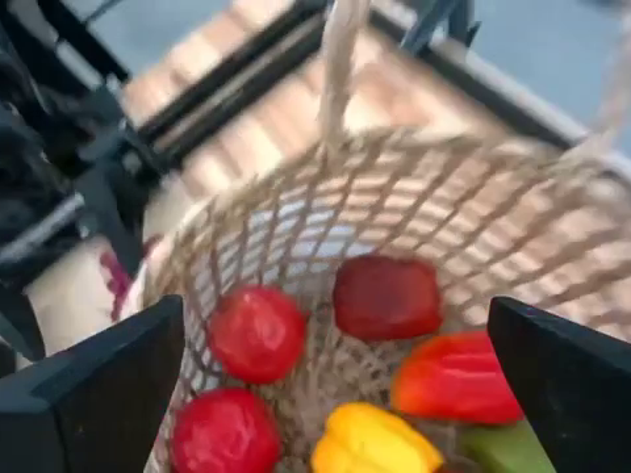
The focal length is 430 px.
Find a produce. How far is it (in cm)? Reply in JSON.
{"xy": [409, 363], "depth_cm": 31.4}
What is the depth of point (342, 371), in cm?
36.6
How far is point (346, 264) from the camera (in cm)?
34.7
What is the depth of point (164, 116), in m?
0.53
